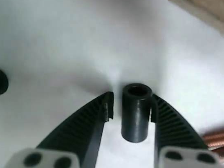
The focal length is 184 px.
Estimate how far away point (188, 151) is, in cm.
7.5
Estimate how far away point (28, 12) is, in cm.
8.9
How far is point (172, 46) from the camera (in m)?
0.094
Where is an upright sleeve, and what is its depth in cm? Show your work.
Location: (136, 113)
Endpoints: (122, 112), (156, 113)
Span in pixels = √((156 - 122)² + (113 - 112)²) = 34 px
Real span ≈ 2.1 cm
Distance = focal length · real span / span in pixels = 184 · 2.1 / 34 = 11.4 cm
